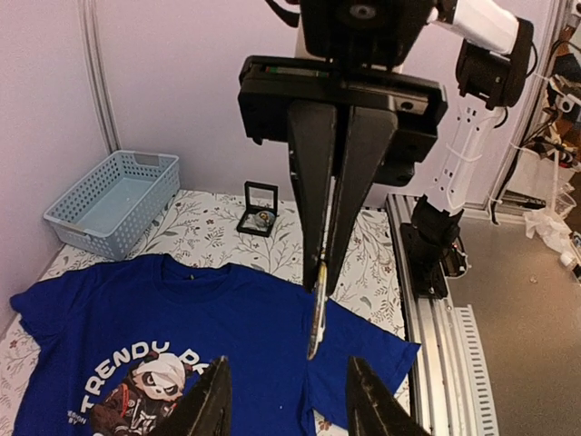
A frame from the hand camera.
Distance of the small black box @ x=259, y=209 from the lens?
~66.6 cm
Distance of pixel x=434, y=286 from the lens?
~51.6 cm
Find which of pixel x=532, y=331 and the pale blue lattice basket @ x=113, y=201 lies farther from the camera.
the pale blue lattice basket @ x=113, y=201
What's the z-distance of pixel x=487, y=20 from the camera?
~23.5 cm
What distance is there between pixel x=242, y=112 and pixel x=509, y=14?
~36.6 cm
